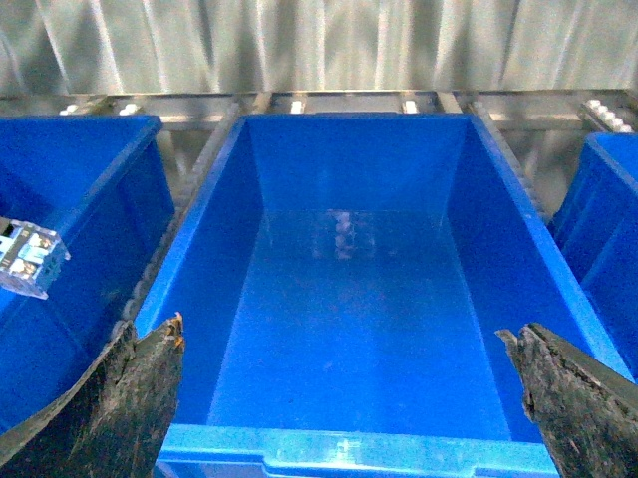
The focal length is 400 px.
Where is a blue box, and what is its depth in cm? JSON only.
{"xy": [353, 256], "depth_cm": 63.4}
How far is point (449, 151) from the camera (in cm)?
64.6
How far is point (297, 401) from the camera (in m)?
0.449
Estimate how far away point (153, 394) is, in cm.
8.6
